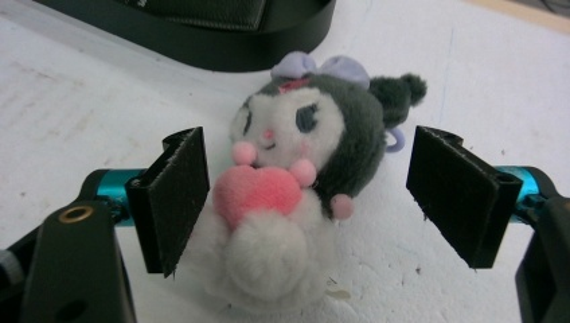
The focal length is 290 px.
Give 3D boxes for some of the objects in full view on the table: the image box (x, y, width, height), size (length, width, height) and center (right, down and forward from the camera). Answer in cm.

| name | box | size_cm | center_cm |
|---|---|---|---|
| plush toy | [188, 52, 238, 260] | [12.5, 6.7, 5.6] | [0.8, -0.1, 12.8] |

